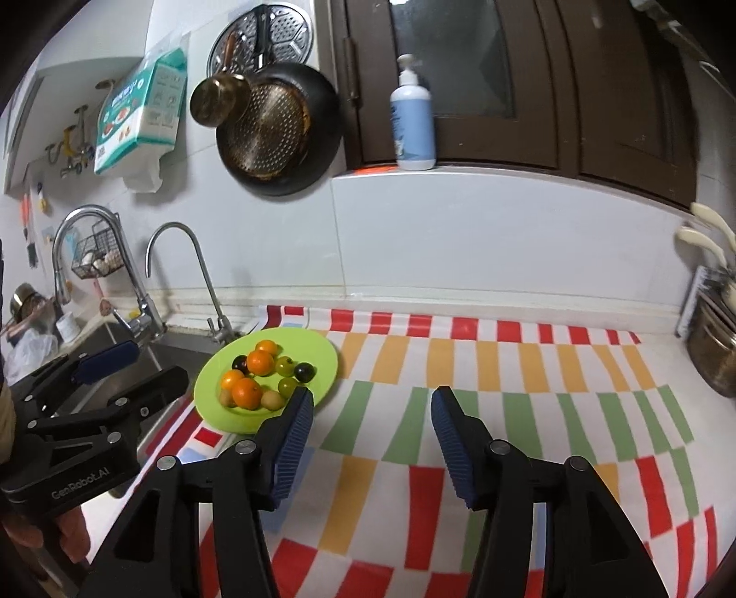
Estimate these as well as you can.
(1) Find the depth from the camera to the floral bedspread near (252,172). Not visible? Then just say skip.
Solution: skip
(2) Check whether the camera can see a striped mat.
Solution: yes
